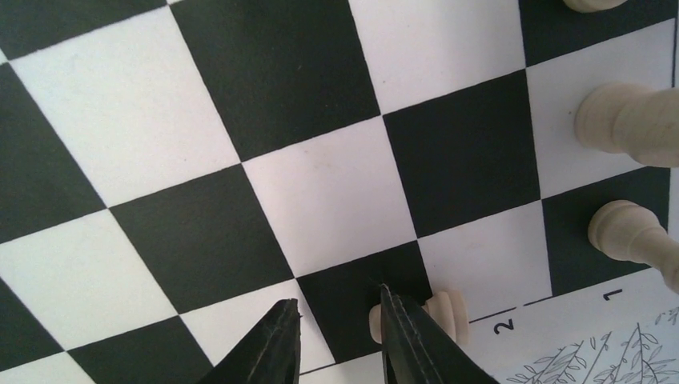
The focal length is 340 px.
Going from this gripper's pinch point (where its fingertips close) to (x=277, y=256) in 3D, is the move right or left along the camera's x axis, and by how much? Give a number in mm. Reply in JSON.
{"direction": "left", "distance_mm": 20}

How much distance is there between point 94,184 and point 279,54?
57 millimetres

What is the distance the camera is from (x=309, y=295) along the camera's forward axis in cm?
10.3

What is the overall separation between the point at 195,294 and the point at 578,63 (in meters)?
0.119

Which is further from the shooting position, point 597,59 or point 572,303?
point 572,303

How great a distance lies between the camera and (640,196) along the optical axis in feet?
0.327

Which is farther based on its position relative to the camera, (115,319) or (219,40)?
(115,319)

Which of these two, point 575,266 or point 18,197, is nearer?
point 18,197

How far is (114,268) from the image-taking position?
0.094m

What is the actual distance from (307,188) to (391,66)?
37mm

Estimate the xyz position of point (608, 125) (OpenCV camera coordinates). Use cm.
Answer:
(6.4, -1.7, 8.1)

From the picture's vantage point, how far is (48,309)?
3.84 inches

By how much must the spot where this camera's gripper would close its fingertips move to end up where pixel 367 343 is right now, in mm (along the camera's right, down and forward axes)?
(7, 15, 17)

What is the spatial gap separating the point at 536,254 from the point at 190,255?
0.102m

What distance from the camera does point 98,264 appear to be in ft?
0.307

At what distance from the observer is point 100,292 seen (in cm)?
9.7

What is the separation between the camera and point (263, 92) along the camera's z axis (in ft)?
0.265

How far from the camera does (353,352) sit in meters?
0.113

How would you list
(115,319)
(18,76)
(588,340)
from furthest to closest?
(588,340) → (115,319) → (18,76)

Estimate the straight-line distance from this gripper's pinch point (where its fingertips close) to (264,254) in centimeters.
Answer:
2.9

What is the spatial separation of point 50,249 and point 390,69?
100mm

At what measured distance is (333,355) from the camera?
113 mm

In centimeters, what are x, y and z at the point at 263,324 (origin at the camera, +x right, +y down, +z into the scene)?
(-1.7, 2.8, 7.5)

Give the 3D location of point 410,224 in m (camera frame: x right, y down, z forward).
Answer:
(0.019, 0.008, 0.097)

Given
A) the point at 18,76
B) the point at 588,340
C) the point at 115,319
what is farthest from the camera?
the point at 588,340

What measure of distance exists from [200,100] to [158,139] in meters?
0.014

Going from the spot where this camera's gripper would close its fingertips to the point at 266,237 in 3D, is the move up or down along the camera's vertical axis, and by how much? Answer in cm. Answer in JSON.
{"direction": "up", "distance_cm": 2.2}
